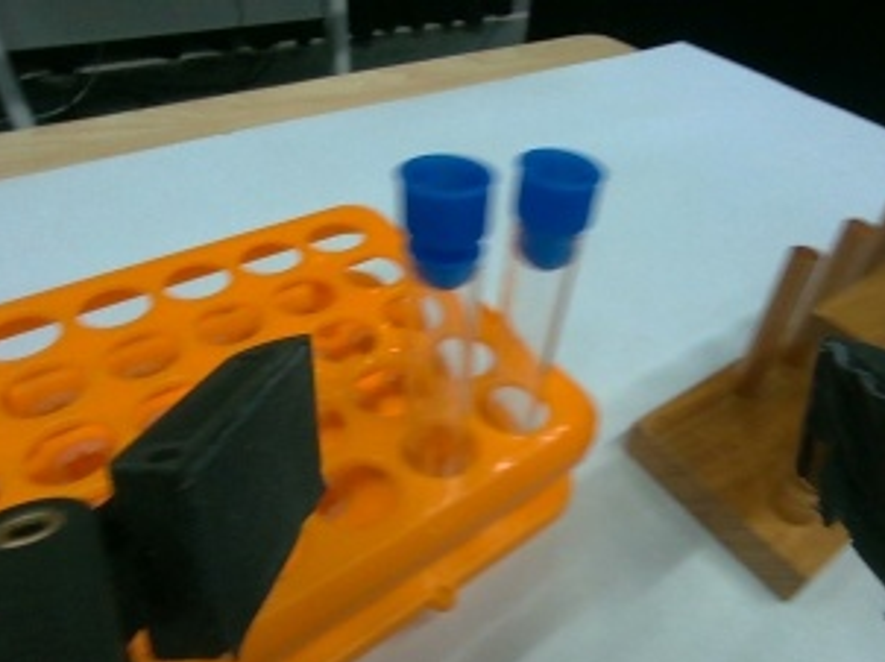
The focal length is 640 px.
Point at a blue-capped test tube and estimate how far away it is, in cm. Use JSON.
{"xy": [446, 183], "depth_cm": 10.8}
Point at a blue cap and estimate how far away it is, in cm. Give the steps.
Position in the image: (558, 183)
Edges: (561, 150), (561, 265)
Apparent span = 265 - 150 = 115 px
True span: about 2.2 cm
Depth = focal length * true span / apparent span = 640 * 2.2 / 115 = 12.2 cm
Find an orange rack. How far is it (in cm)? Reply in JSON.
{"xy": [24, 388], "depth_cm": 15.2}
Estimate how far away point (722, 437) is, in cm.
20.6
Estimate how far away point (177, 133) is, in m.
0.39
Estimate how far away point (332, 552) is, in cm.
12.9
